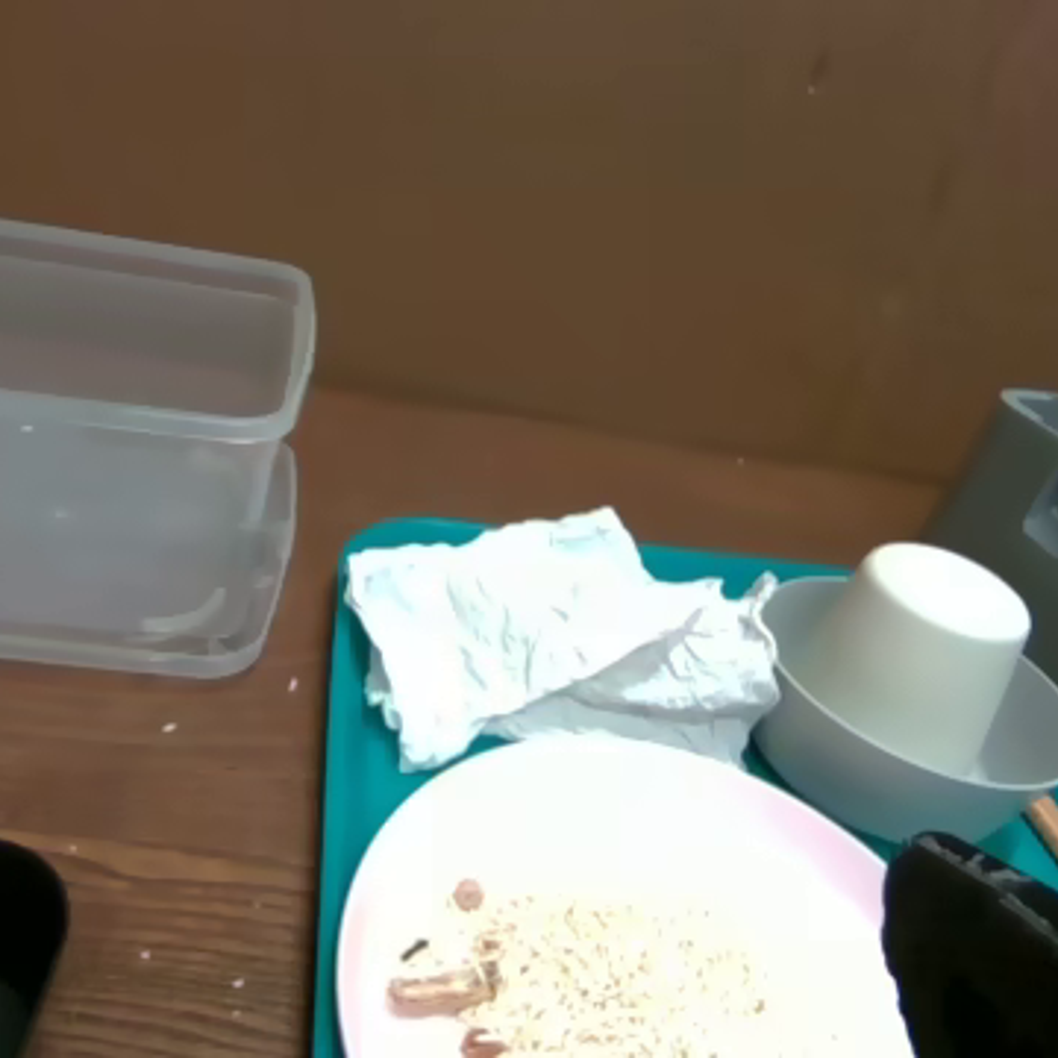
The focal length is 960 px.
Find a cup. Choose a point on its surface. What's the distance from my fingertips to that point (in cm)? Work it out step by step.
Where the fingertips would meet: at (429, 871), depth ≈ 9.5 cm
Cup: at (906, 659), depth ≈ 32.3 cm
Forward = object depth - fingertip depth = 32.3 - 9.5 = 22.8 cm
Right of the fingertips ≈ 16.0 cm
Down from the fingertips ≈ 0.9 cm
Distance = √(forward² + right² + down²) = √(22.8² + 16.0² + 0.9²) = 27.9 cm
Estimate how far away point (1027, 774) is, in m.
0.339
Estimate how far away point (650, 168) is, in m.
0.550
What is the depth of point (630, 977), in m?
0.271
